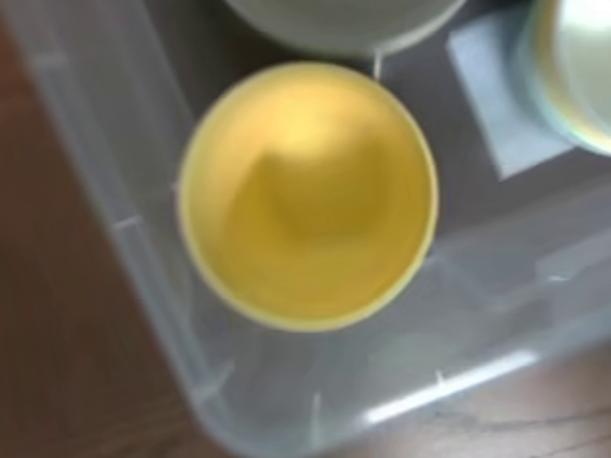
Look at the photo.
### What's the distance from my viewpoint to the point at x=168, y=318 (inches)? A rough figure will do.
8 inches

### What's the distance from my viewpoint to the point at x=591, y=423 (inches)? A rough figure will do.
13 inches

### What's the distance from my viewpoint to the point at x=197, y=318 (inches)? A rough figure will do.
8 inches

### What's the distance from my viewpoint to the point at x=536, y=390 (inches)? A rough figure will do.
13 inches

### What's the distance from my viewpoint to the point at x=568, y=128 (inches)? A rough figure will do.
9 inches

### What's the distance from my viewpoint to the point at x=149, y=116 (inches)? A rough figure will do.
9 inches

